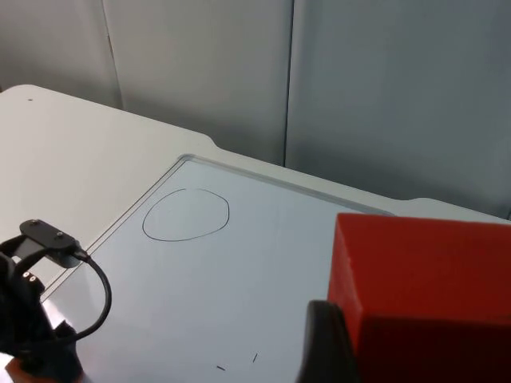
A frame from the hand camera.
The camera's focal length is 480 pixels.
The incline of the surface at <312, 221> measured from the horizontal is 0 degrees.
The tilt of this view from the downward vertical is 51 degrees.
